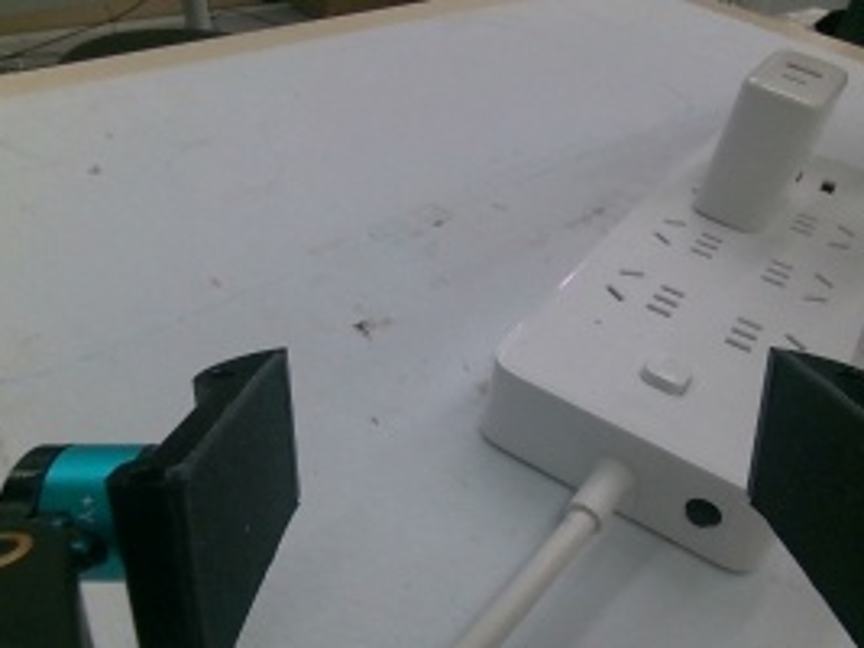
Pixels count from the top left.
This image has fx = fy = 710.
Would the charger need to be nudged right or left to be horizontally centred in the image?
left
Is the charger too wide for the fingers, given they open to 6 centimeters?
Nope.
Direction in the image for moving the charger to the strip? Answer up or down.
down
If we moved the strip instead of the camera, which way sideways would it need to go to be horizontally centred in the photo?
left
